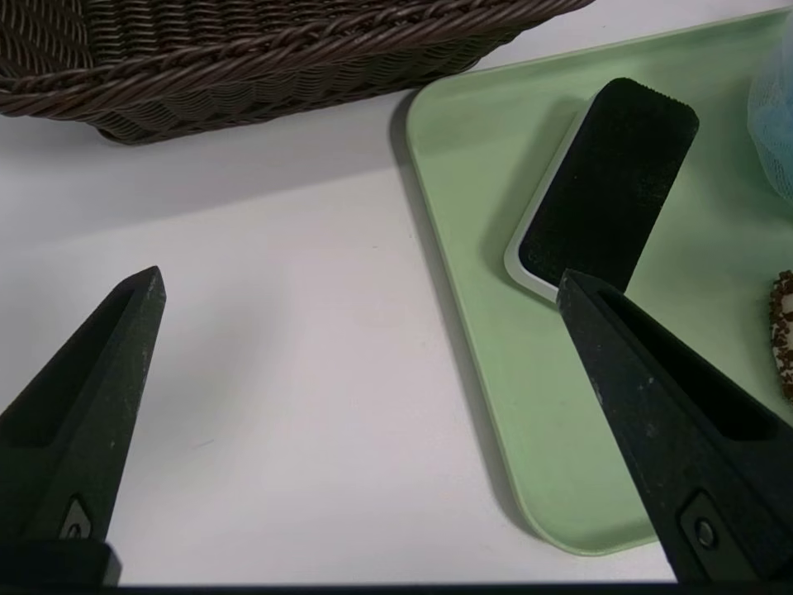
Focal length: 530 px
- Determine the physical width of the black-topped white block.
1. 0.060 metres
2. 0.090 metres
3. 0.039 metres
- 1
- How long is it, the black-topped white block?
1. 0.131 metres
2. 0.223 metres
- 1
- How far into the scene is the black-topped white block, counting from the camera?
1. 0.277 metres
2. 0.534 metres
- 1
